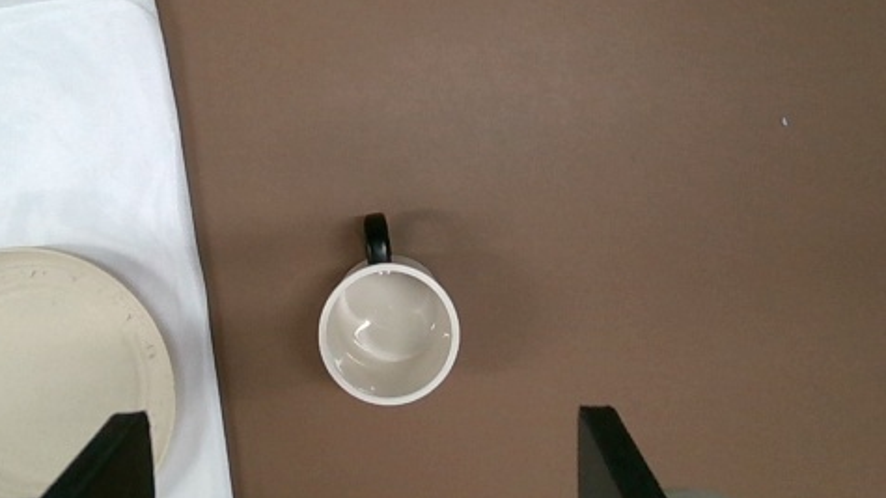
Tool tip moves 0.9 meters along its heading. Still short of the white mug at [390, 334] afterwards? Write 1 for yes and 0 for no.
0

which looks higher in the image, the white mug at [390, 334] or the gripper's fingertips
the white mug at [390, 334]

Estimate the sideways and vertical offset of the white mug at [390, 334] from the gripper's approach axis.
0.003 meters left, then 0.123 meters down

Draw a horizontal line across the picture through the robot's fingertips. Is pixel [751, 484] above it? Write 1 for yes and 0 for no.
0

